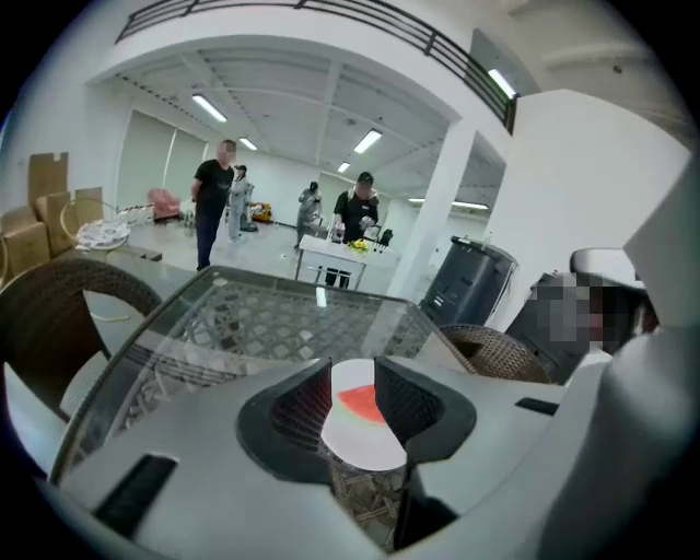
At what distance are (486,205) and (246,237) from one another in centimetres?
526.9

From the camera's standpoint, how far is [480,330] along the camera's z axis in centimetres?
51.2

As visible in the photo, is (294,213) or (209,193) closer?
(209,193)

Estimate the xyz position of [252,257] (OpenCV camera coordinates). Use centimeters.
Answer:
(-160.5, -32.4, 243.4)

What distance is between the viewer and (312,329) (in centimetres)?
29.8

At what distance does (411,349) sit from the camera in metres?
0.310

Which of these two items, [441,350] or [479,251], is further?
[479,251]

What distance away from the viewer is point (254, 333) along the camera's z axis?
0.242 metres

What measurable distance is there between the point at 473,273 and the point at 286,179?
5.424 m

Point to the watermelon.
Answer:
[360, 404]

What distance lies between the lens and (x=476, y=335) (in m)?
0.514

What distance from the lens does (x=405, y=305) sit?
1.568 ft

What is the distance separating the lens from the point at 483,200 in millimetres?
2965

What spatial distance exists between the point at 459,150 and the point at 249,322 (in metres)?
2.040

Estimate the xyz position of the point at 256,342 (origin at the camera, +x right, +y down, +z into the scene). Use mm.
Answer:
(-148, 103, 228)

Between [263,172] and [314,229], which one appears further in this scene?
[263,172]

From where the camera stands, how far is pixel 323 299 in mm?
393

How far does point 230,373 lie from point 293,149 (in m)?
5.314
